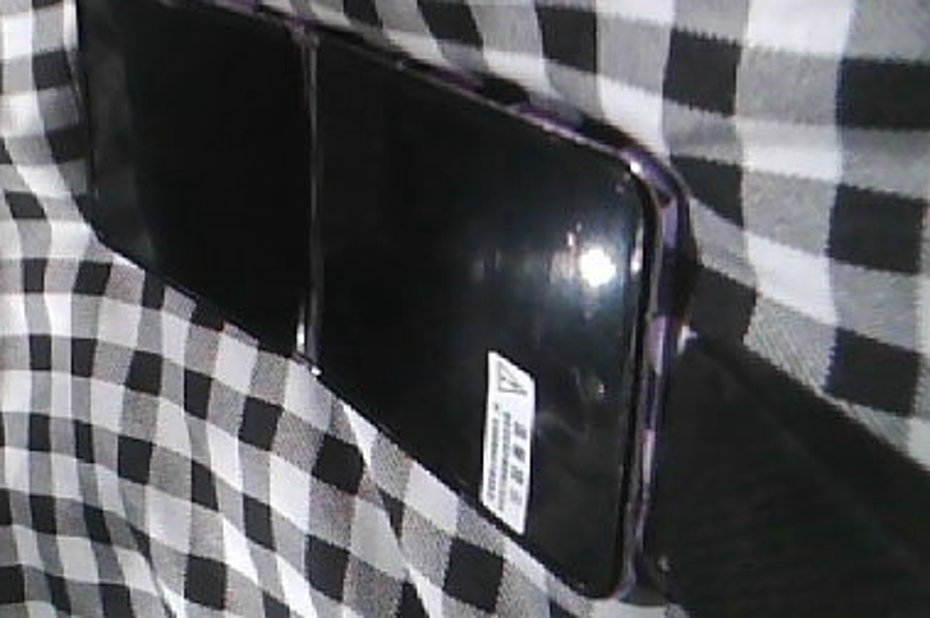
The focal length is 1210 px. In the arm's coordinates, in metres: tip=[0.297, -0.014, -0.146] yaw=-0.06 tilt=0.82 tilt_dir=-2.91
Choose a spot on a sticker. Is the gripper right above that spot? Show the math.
Sticker: pixel (509, 425)
Going straight down, the gripper lands at: (688, 151)
Gap right in the picture ~ -0.017 m
Gap up in the picture ~ -0.063 m
Picture right, in the arm's axes = (cos(yaw), sin(yaw)) = (cos(-0.06), sin(-0.06)) = (0.998, -0.060)
Picture up, in the arm's axes = (-sin(yaw), cos(yaw)) = (0.060, 0.998)
Move = gap right * picture right + gap up * picture up = -0.017 * (0.998, -0.060) + (-0.063) * (0.060, 0.998) = (-0.021, -0.062) m
New position = tip + move = (0.297, -0.014) + (-0.021, -0.062) = (0.276, -0.076) m
Length of the move = sqrt((-0.021)**2 + (-0.062)**2) = 0.065 m
Lined up (within 0.02 m)? 0.065 >= 0.02, so no
